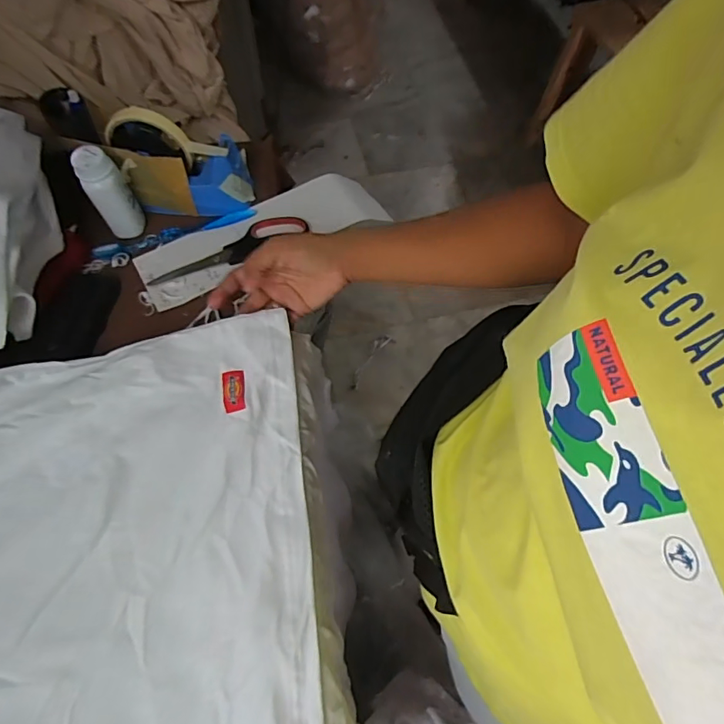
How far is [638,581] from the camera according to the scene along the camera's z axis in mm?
166

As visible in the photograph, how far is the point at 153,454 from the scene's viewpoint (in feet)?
1.380

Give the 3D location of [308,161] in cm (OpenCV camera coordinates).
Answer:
(-18.9, -70.6, 165.1)

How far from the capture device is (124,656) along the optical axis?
362 mm

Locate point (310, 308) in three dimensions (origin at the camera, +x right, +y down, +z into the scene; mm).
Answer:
(-53, -55, 488)

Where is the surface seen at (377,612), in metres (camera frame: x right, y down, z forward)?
(0.027, 0.431, 0.808)

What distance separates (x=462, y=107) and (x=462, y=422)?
68.79 inches

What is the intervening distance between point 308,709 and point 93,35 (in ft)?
2.424

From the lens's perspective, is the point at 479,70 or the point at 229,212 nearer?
the point at 229,212

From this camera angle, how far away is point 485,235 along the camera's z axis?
411 mm

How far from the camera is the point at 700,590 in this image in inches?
6.04

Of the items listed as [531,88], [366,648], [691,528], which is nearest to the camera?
[691,528]

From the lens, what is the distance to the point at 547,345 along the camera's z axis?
210 millimetres

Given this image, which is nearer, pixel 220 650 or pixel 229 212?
pixel 220 650

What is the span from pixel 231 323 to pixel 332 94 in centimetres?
158.9

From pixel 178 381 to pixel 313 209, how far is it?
0.265 m

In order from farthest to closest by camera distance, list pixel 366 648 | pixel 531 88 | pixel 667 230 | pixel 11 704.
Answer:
pixel 531 88
pixel 366 648
pixel 11 704
pixel 667 230

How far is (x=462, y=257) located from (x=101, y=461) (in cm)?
36.8

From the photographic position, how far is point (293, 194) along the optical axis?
1.874ft

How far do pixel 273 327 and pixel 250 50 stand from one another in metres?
1.303

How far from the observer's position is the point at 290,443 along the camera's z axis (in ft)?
1.449

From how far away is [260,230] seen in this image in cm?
54.8

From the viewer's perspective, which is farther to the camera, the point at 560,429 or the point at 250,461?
the point at 250,461
